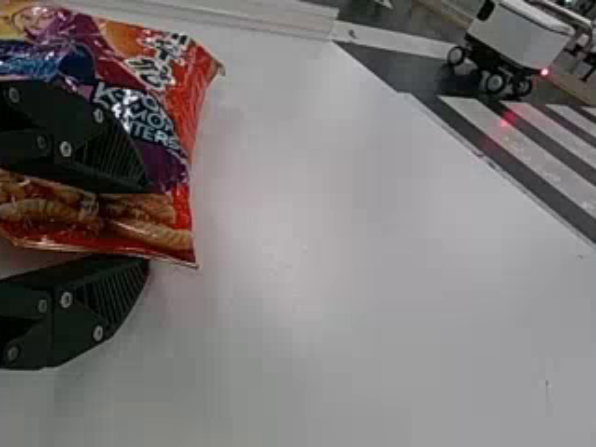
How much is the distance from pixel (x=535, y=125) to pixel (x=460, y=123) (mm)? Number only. 1128
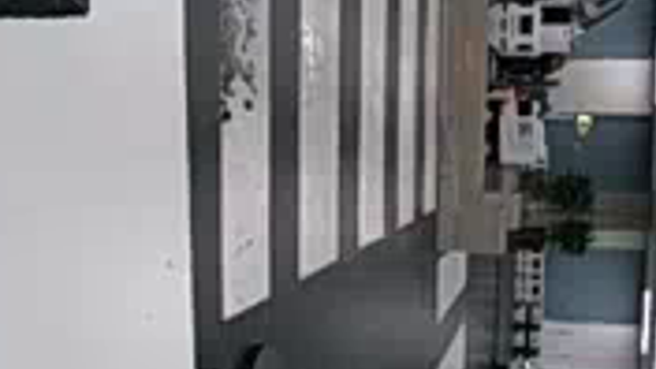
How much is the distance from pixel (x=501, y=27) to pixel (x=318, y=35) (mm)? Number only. 5923
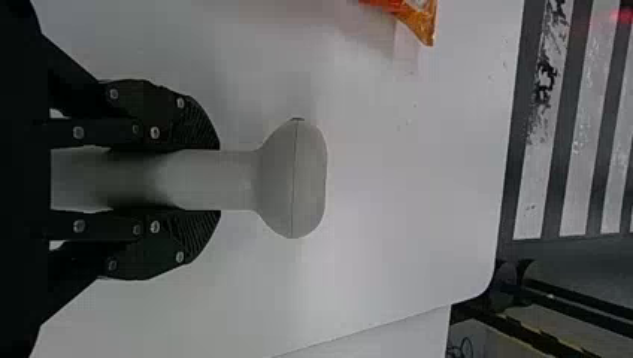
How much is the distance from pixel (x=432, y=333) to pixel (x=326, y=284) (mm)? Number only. 234
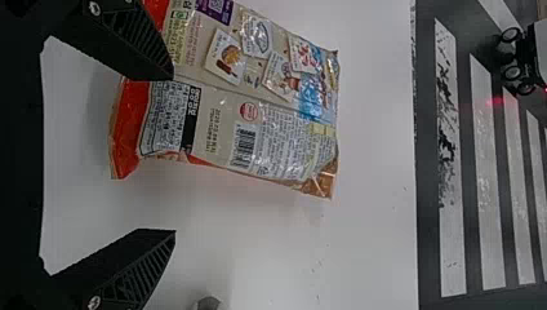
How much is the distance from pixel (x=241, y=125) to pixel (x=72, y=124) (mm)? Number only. 119
